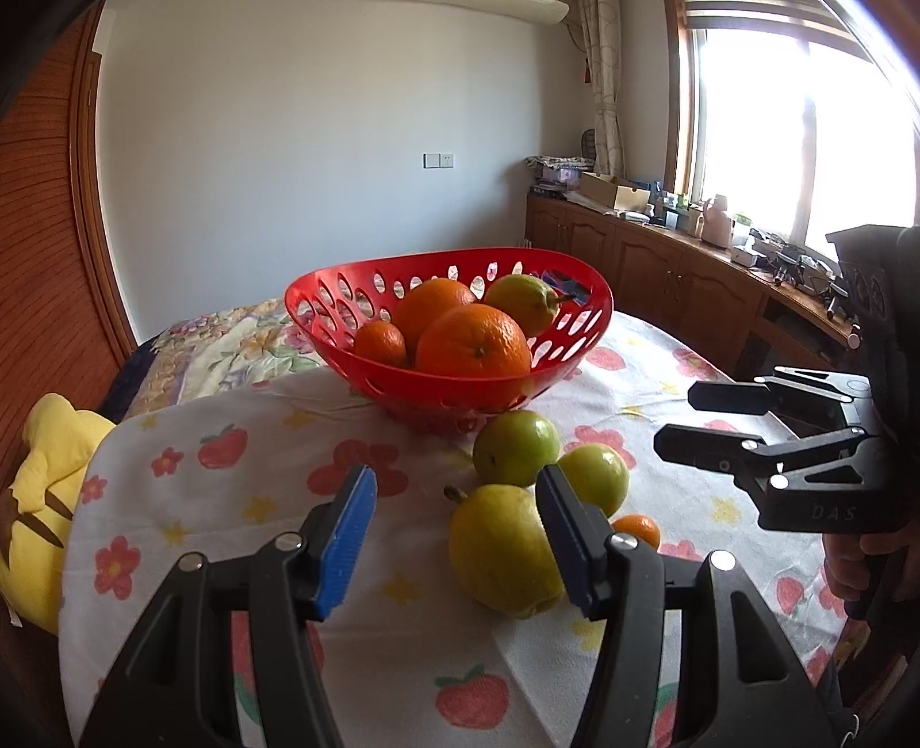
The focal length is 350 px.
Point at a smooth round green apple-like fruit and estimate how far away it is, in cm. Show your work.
Position in the image: (518, 442)
Edge pixels: (474, 443), (558, 452)
Apparent span = √((558 − 474)² + (452 − 443)²) = 84 px
Physical span ≈ 5.2 cm
Distance = focal length × physical span ÷ apparent span = 350 × 5.2 ÷ 84 = 21.7 cm
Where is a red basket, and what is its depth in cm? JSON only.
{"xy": [330, 302], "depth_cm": 29.1}
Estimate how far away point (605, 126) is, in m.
1.456
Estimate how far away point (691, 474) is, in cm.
22.5
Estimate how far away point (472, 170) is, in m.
1.770
